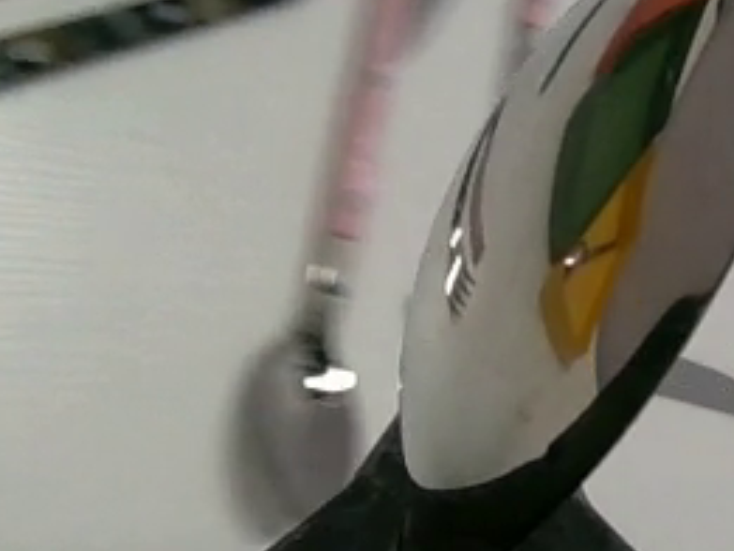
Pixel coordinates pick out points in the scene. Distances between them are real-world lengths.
Can you estimate how far the spot at [499, 409] is from the spot at [648, 251]? Tell me briefly. Answer: It's about 20 mm.
the spot at [77, 468] further from lens than the spot at [414, 54]
Reply YES or NO. Answer: NO
Looking at this photo, is the spot at [52, 521] or the spot at [603, 386] farther from where the picture was taken? Tell me briefly. Answer: That would be the spot at [52, 521].
